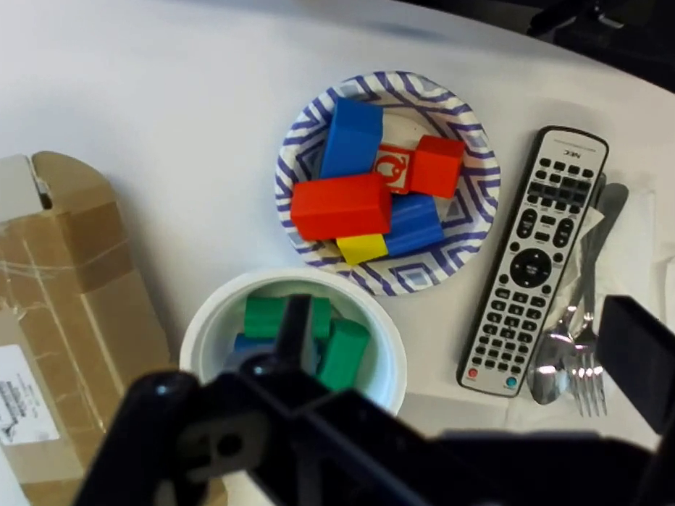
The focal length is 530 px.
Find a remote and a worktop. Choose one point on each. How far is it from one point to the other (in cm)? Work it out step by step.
Remote: at (532, 262), depth ≈ 38.5 cm
Worktop: at (175, 72), depth ≈ 36.4 cm
Offset in the image plane ≈ 28.3 cm
Depth offset = 38.5 - 36.4 = 2.1 cm
Straight-line distance = sqrt(offset in the image plane^2 + depth offset^2) = sqrt(28.3^2 + 2.1^2) = 28.4 cm
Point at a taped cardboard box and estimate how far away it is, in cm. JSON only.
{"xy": [52, 297], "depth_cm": 33.6}
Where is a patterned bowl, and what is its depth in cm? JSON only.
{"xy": [476, 174], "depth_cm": 36.4}
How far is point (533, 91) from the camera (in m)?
0.373
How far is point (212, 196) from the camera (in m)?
0.387
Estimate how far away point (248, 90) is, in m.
0.368
